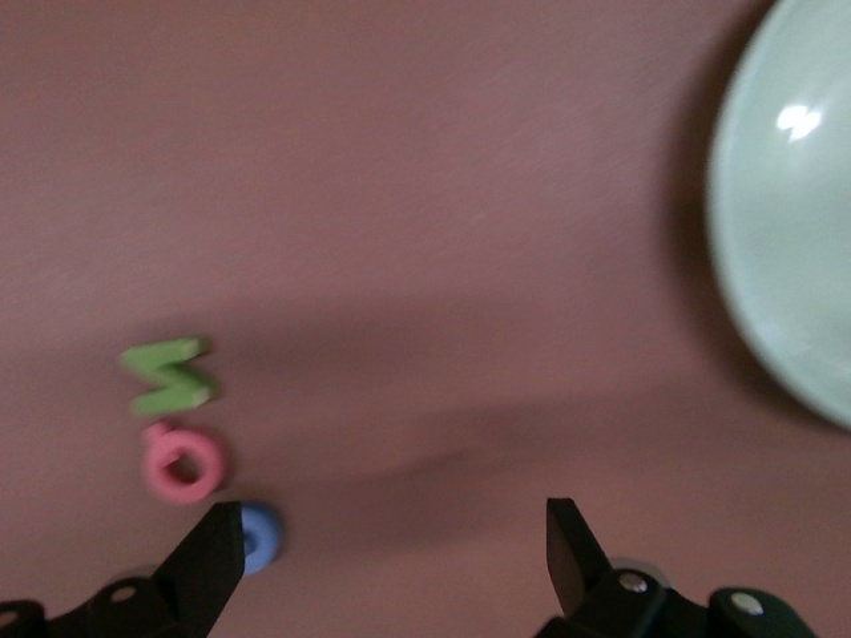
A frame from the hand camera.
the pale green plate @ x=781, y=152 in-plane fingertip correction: 14.6 cm right / 12.0 cm up
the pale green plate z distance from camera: 19.4 cm
